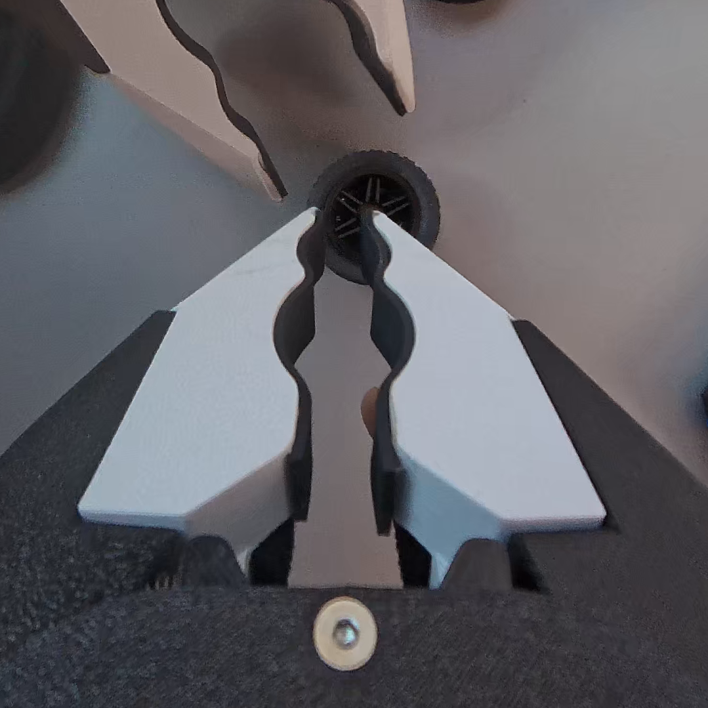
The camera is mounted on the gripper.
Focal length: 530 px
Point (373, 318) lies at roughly 0.109 m from the camera.
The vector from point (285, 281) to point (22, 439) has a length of 0.049 m.
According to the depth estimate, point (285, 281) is 0.102 m from the camera.
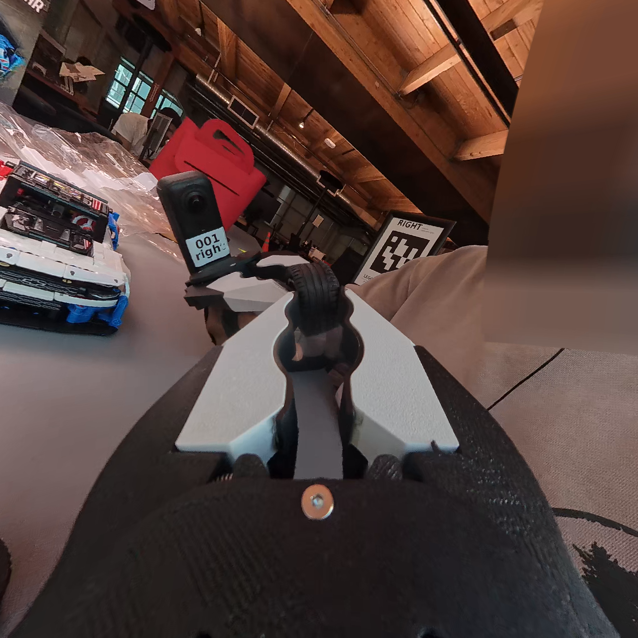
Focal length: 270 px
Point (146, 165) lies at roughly 2.285 m from the camera.
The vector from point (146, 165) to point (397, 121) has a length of 3.217 m.
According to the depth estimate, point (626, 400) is 0.174 m from the camera.
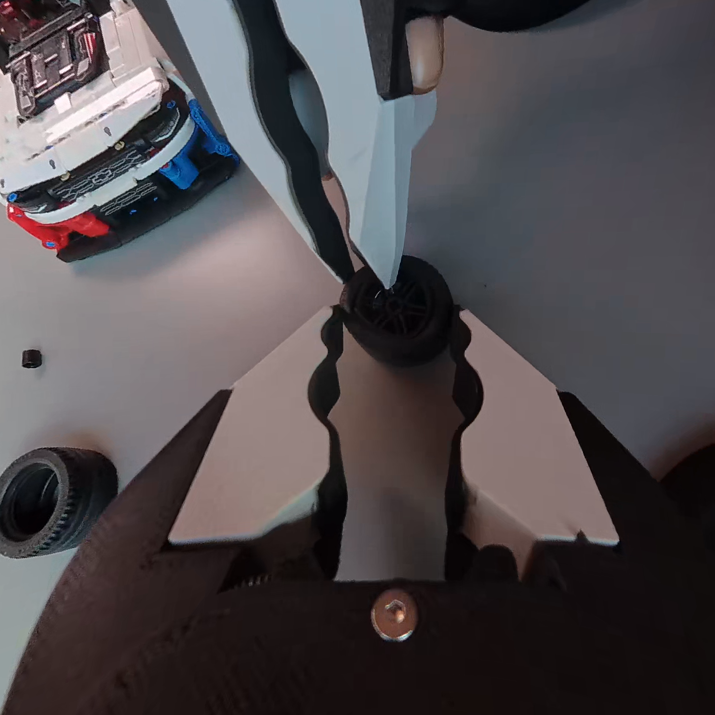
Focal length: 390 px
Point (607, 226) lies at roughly 0.152 m from the camera.
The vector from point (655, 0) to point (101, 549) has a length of 0.297 m.
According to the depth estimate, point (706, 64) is 0.156 m from the camera.
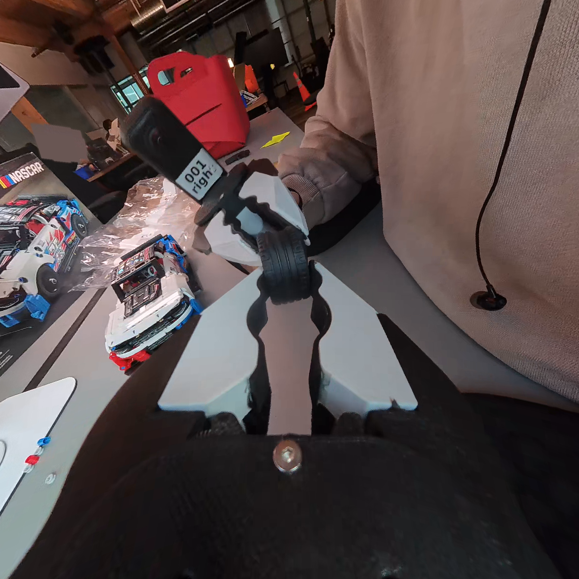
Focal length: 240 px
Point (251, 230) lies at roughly 0.229 m from the camera.
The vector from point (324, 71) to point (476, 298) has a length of 5.390 m.
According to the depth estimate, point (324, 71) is 4.094 m from the camera.
